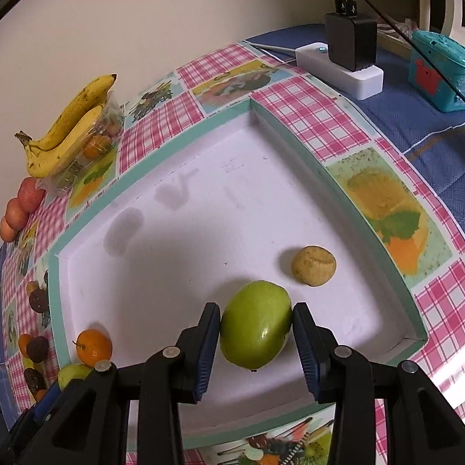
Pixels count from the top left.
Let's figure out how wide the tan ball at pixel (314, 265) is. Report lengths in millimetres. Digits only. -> 26
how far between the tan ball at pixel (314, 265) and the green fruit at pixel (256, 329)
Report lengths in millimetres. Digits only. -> 48
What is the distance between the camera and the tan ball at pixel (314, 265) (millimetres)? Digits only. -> 126
